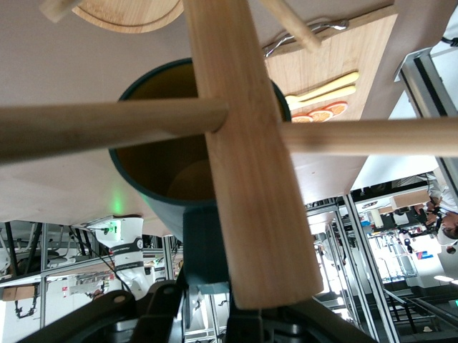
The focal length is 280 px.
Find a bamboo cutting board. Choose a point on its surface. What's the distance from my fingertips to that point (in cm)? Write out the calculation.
Where the fingertips would meet: pixel (213, 279), depth ≈ 16.4 cm
Bamboo cutting board: pixel (119, 16), depth ≈ 29.2 cm
Ahead = object depth - fingertip depth = 29.2 - 16.4 = 12.8 cm
Right of the fingertips ≈ -10.8 cm
Down from the fingertips ≈ -23.1 cm
Straight-line distance = sqrt(ahead^2 + right^2 + down^2) = sqrt(12.8^2 + (-10.8)^2 + (-23.1)^2) = 28.5 cm
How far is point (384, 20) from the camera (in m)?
0.362
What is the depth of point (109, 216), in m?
1.092
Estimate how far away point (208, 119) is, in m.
0.075
